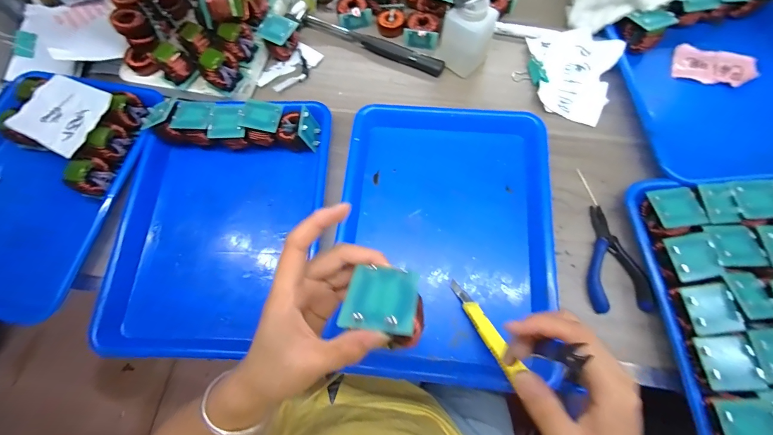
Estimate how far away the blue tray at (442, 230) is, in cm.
39.3
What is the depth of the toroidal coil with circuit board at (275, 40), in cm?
48.6
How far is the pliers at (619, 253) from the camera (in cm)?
37.7
